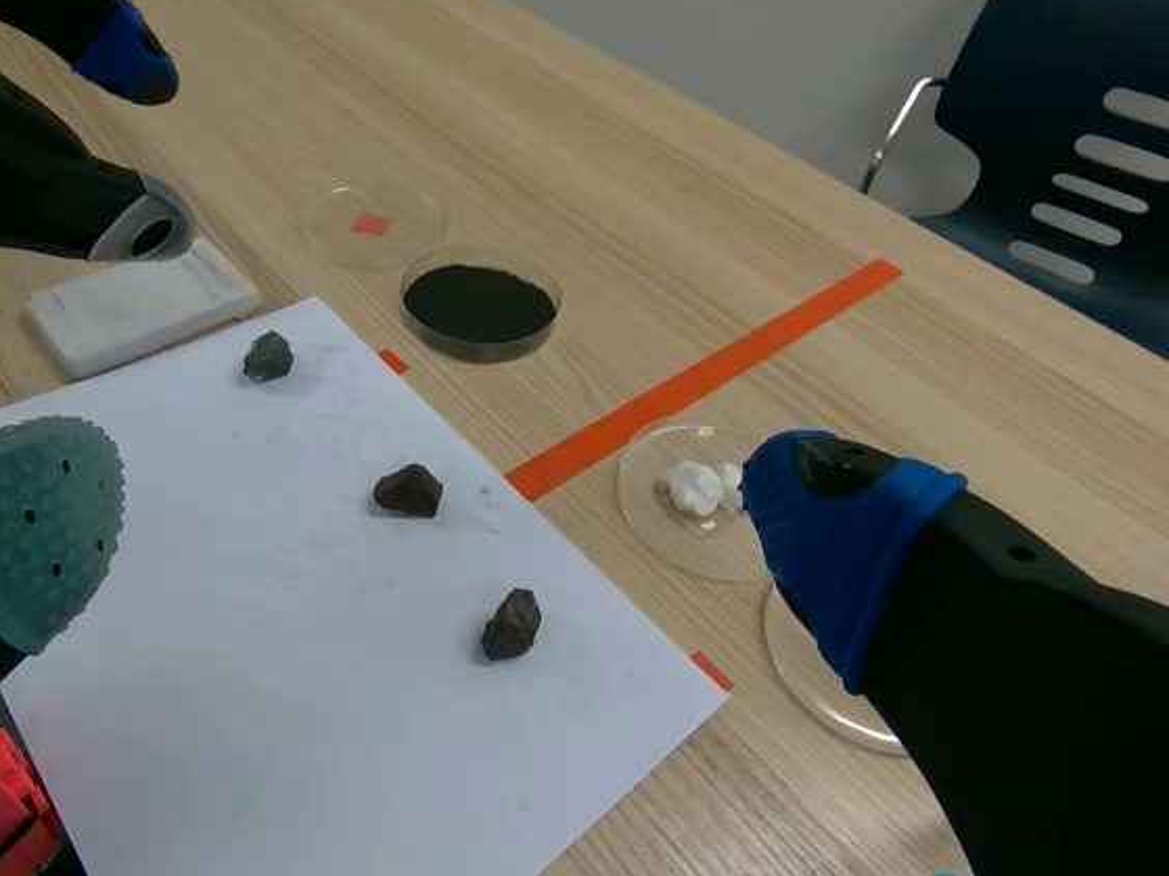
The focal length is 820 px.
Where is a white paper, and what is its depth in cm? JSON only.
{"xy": [283, 751], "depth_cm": 28.6}
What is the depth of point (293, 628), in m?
0.318
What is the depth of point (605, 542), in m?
0.361
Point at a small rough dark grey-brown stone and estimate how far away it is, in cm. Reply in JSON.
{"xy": [511, 632], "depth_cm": 30.6}
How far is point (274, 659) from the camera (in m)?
0.308
